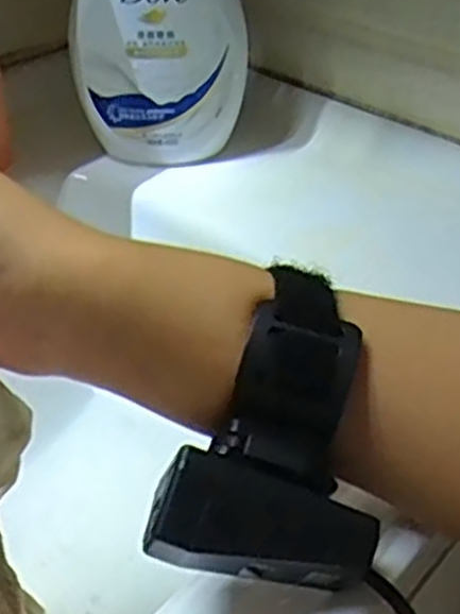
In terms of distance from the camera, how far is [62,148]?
0.616 meters

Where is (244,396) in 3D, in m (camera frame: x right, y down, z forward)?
(0.005, 0.029, 0.265)

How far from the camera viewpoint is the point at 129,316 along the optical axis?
0.857 ft

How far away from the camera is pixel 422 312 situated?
0.954 ft

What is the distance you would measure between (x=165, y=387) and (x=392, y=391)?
75 mm

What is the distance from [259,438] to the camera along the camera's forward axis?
26.7 centimetres

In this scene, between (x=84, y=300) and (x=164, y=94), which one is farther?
(x=164, y=94)

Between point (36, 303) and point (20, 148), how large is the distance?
401mm

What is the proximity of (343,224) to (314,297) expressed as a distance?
25.5 centimetres

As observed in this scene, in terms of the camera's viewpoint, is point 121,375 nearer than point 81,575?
Yes

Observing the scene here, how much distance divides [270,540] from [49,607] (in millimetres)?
207

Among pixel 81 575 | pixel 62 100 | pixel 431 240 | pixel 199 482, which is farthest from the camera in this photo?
pixel 62 100

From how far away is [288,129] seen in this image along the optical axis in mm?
602

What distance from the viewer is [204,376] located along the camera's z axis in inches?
10.51

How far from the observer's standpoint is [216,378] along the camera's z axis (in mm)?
266

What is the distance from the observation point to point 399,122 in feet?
1.834

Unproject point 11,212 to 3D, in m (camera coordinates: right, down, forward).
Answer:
(-0.070, -0.030, 0.262)

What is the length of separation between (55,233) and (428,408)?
0.439 ft

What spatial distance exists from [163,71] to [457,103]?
0.644ft

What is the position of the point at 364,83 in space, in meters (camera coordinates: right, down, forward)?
(0.097, -0.161, 0.577)

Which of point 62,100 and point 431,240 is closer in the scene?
point 431,240

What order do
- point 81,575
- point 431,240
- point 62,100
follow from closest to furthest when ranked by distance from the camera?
point 81,575 < point 431,240 < point 62,100

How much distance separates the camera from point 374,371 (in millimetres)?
266
